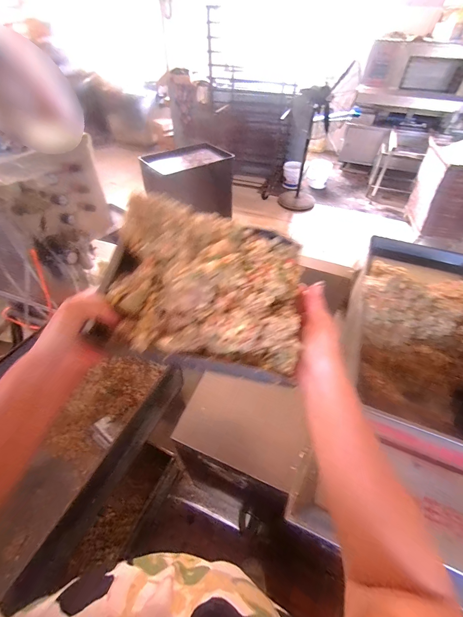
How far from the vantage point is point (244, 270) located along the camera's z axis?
1.065ft

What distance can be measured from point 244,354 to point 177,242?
16.1 centimetres

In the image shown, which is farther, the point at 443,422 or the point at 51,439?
the point at 51,439

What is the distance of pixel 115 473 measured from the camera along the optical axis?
0.724 meters

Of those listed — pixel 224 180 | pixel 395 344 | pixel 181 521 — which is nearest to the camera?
pixel 395 344

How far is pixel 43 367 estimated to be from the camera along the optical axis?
29.0 centimetres

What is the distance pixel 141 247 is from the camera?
0.347m

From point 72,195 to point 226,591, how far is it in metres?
1.262

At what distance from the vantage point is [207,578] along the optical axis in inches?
11.22

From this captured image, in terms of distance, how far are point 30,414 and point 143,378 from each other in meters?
0.616

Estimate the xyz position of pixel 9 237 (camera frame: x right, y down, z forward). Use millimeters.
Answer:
(-676, -217, 808)

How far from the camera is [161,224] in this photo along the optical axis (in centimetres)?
33.6

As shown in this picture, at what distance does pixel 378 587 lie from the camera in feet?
0.819

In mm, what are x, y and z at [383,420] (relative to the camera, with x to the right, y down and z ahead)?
(214, 158, 375)

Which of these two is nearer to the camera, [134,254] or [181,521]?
[134,254]

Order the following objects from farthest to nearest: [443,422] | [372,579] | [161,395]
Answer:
[161,395]
[443,422]
[372,579]

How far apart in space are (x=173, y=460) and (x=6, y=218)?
2.858ft

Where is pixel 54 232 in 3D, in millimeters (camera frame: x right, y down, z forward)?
(-654, -280, 979)

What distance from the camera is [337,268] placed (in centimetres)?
63.3

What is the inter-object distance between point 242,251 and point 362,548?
345 mm

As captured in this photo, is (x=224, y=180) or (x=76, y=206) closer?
(x=76, y=206)

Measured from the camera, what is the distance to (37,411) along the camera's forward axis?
0.942 ft

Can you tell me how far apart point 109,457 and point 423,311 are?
0.788 metres
